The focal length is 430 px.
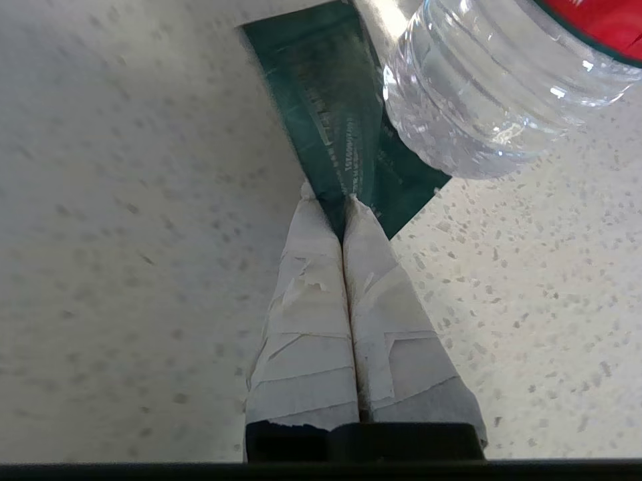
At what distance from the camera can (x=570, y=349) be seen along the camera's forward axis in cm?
15.1

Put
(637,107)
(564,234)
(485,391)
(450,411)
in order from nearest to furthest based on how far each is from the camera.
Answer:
1. (450,411)
2. (485,391)
3. (564,234)
4. (637,107)

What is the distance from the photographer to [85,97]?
0.119m

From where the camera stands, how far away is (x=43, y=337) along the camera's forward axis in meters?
0.095

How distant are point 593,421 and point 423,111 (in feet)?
0.377

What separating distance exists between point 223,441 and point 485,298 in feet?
0.309

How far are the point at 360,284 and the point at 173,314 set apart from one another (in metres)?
0.049

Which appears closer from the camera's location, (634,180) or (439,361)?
(439,361)

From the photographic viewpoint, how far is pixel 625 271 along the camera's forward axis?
17.6 cm

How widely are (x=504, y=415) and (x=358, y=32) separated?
13.0 cm

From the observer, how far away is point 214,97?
13.6 cm

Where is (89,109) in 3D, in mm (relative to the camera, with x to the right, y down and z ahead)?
(-66, -37, 118)

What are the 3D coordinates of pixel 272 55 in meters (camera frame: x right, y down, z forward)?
(-0.015, -0.056, 0.130)

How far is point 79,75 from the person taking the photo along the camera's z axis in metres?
0.121

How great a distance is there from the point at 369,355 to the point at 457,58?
8.4cm

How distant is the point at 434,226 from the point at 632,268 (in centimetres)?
9.4

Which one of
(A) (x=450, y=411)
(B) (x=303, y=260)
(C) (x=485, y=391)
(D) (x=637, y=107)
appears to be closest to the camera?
(A) (x=450, y=411)

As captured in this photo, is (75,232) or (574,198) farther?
(574,198)

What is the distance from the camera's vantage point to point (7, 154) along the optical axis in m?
0.106

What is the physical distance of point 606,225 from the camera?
18.2 centimetres

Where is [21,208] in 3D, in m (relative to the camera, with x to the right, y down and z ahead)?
(-0.075, -0.008, 0.102)

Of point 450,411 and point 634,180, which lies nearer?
point 450,411

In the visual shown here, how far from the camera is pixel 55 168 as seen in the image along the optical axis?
10.9 centimetres
